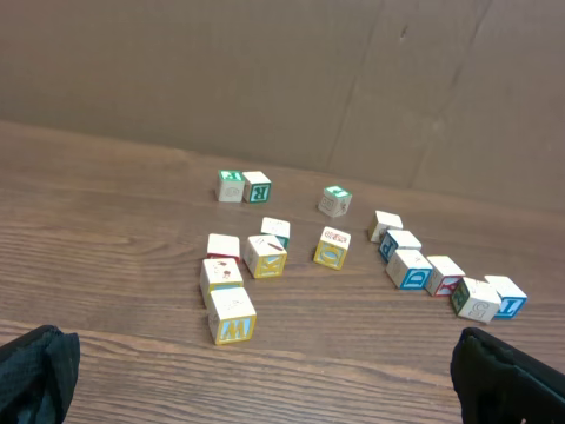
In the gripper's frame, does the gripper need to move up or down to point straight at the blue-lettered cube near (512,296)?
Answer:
down
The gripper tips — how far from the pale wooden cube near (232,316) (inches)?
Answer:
roughly 7.8 in
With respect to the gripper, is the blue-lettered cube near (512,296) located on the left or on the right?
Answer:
right
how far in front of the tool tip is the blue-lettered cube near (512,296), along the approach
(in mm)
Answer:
roughly 229 mm
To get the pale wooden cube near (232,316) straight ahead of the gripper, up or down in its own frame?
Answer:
down
